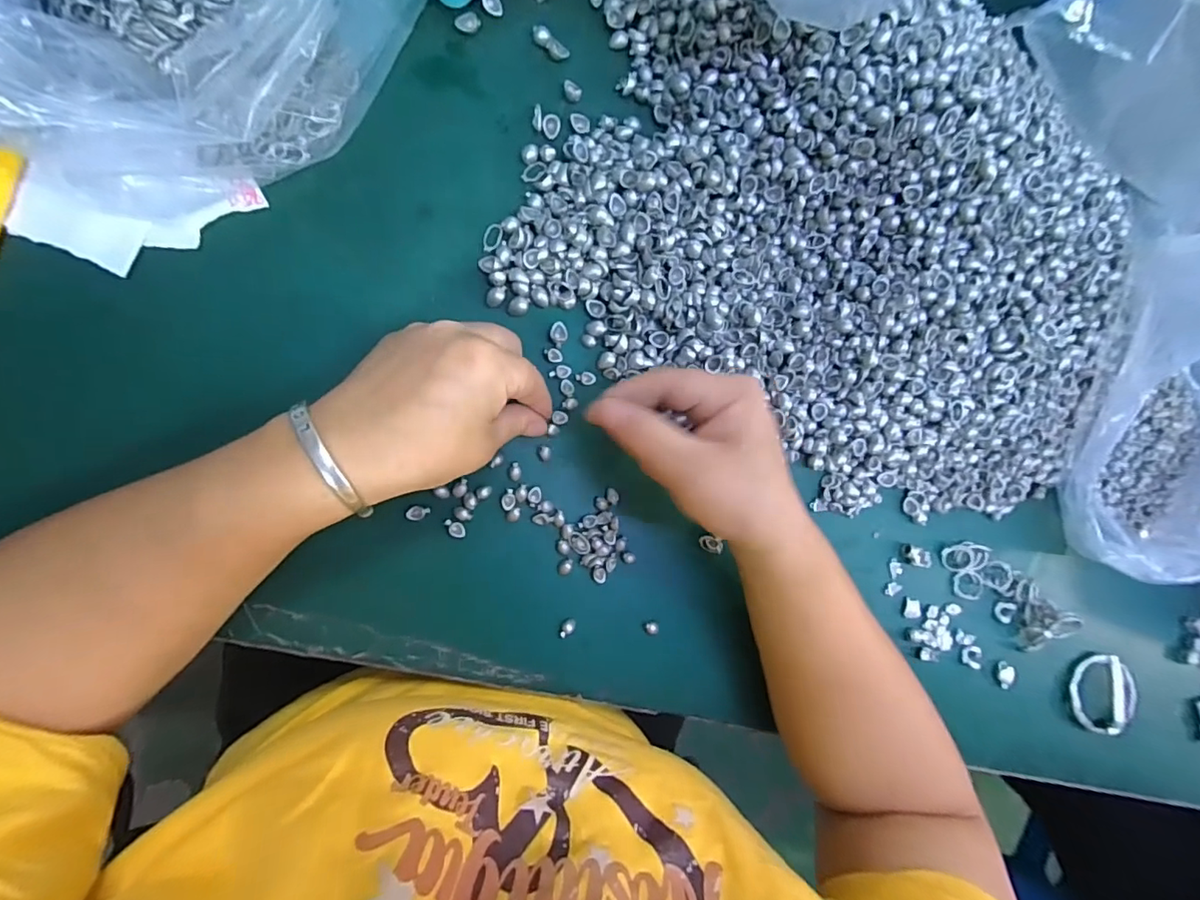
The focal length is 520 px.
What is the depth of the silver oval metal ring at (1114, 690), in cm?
39.6
